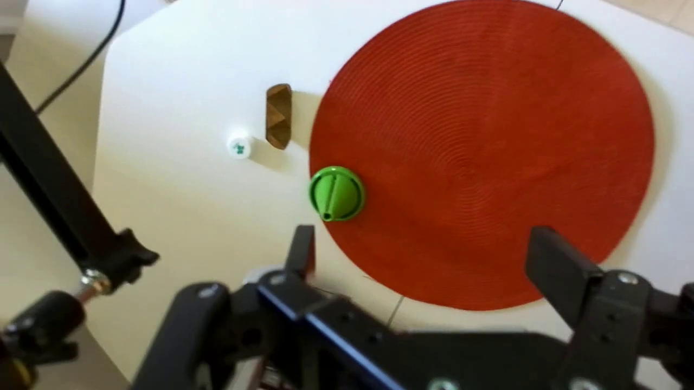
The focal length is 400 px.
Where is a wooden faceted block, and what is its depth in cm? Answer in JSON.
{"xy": [278, 107], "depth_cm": 44.3}
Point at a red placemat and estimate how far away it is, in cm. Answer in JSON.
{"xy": [483, 118], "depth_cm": 43.4}
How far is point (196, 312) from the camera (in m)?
0.099
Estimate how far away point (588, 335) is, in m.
0.085
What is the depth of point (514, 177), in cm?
45.3
